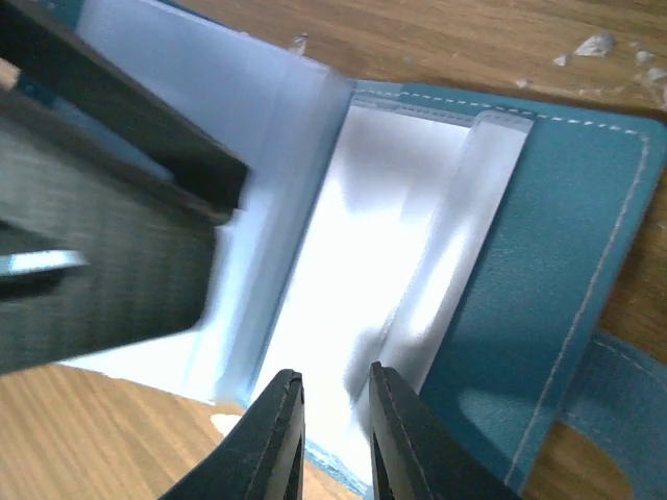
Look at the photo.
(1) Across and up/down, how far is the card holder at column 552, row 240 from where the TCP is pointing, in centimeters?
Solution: Right by 4.7 cm, up by 3.5 cm
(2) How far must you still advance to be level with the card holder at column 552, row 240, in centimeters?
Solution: Approximately 0.9 cm
